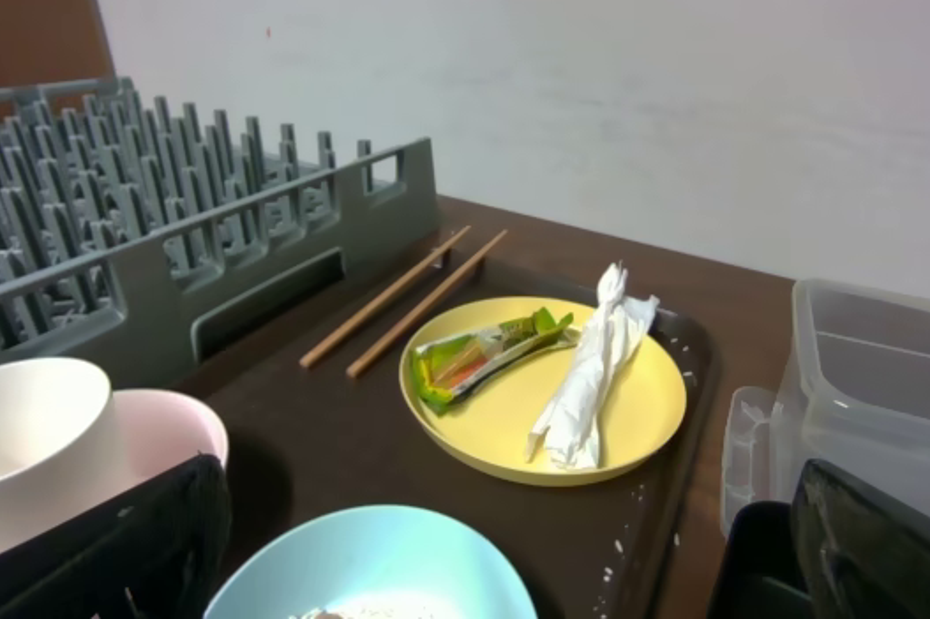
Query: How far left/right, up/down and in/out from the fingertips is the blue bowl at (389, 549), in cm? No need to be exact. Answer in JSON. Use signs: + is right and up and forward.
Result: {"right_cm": -5, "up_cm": -12, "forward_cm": 10}
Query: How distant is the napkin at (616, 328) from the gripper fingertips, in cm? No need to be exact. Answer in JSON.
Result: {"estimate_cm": 32}
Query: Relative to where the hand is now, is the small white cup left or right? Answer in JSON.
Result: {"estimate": "left"}
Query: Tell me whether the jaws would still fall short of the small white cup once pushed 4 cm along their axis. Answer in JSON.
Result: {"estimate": true}
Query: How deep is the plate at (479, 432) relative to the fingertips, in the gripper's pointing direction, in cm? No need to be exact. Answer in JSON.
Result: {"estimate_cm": 21}
